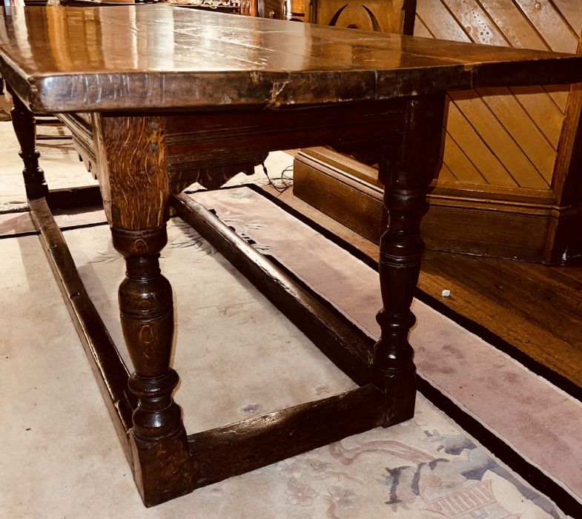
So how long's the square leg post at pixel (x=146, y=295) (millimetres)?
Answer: about 706 millimetres
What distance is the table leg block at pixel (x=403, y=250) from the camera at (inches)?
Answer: about 78.2 inches
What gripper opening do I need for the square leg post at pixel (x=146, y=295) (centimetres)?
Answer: about 9.3 centimetres
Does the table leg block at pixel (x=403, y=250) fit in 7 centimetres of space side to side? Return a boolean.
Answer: false
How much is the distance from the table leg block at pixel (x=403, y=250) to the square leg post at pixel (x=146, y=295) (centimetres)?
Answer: about 57.1 centimetres
